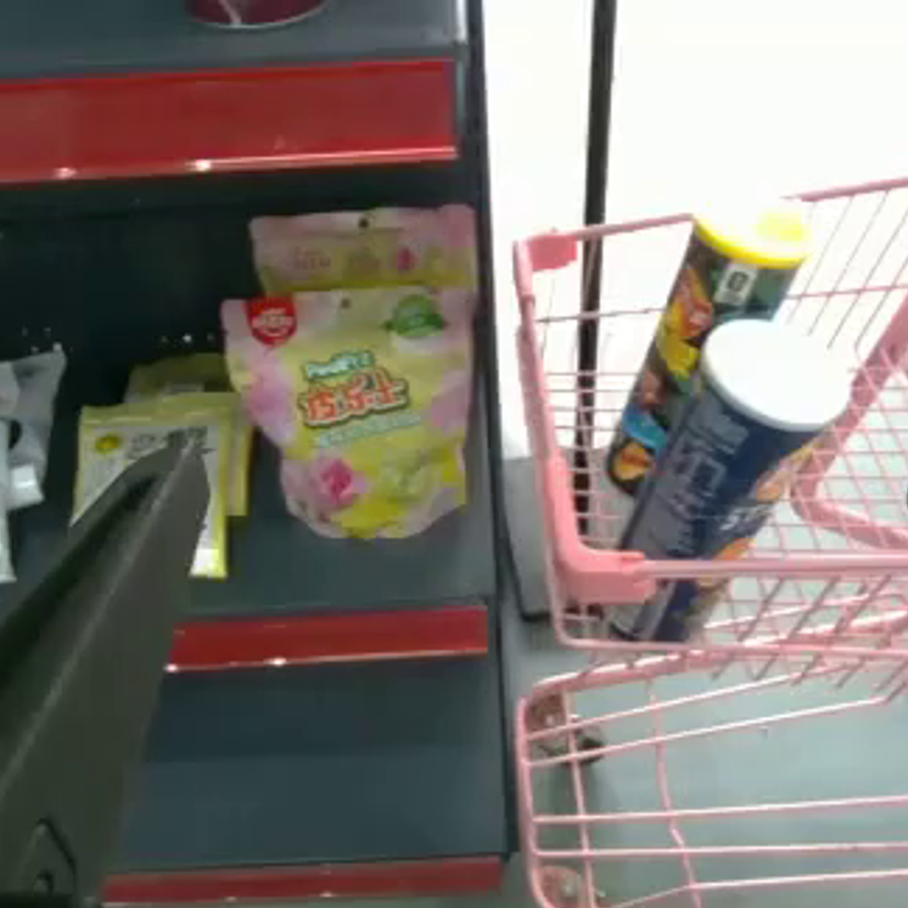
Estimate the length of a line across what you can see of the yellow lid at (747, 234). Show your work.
Actual size ≈ 5.7 cm
Edge pixels: (699, 234), (808, 234)
Apparent size = 808 - 699 = 109 px
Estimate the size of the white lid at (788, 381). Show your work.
Actual size ≈ 6.5 cm
Edge pixels: (708, 342), (841, 408)
Apparent size = √((841 - 708)² + (408 - 342)²) = 148 px
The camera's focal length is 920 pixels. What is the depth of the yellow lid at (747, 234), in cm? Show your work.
Distance from the camera = focal length × actual size / apparent size = 920 × 5.7 / 109 = 48.1 cm
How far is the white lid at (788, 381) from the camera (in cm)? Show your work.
Distance from the camera = focal length × actual size / apparent size = 920 × 6.5 / 148 = 40.4 cm
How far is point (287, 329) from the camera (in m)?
0.639
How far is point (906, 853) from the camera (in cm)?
106.5
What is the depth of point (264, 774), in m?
1.013
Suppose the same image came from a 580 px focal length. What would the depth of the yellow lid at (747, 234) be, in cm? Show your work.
Distance from the camera = focal length × actual size / apparent size = 580 × 5.7 / 109 = 30.3 cm
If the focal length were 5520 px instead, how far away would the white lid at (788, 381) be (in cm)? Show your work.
Distance from the camera = focal length × actual size / apparent size = 5520 × 6.5 / 148 = 242.4 cm
